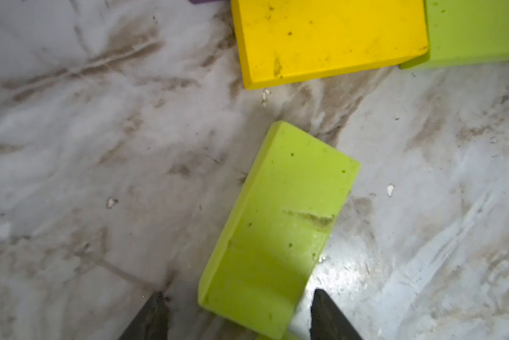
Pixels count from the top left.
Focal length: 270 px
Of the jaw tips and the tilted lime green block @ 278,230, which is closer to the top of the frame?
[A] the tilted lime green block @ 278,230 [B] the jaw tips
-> [A]
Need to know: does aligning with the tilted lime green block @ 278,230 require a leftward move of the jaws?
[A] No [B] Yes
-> [A]
